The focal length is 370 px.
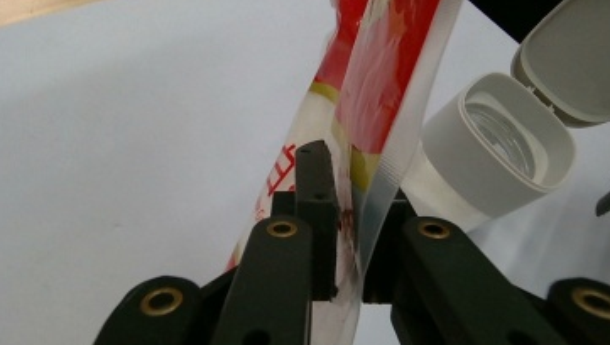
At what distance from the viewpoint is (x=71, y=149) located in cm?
21.8

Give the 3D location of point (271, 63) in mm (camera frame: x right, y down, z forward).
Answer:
(-29, -93, 310)

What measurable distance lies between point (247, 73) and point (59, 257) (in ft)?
0.60

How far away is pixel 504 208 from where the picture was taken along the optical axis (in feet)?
0.69

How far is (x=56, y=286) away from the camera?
18.4 cm

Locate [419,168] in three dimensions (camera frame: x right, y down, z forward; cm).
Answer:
(7.1, -0.3, 22.9)

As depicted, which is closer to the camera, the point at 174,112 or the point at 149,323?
the point at 149,323

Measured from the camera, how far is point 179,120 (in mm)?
254

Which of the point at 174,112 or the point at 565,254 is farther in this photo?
the point at 565,254

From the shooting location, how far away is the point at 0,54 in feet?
0.76

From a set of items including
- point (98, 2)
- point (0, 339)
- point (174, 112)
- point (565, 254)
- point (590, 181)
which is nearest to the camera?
point (0, 339)

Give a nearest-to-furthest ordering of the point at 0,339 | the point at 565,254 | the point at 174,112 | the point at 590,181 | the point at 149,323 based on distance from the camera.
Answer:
the point at 149,323
the point at 0,339
the point at 174,112
the point at 565,254
the point at 590,181

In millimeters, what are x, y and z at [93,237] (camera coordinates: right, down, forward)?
(-117, 36, 201)

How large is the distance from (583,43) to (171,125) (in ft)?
0.86

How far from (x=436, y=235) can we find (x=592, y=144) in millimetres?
466

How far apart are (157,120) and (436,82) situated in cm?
27.8

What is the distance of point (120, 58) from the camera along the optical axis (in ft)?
0.85

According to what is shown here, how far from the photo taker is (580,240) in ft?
1.13

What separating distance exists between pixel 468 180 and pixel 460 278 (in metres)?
0.16

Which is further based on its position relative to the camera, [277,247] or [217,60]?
[217,60]

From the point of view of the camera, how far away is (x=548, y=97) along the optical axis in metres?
0.23

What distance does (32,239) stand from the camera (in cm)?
19.0
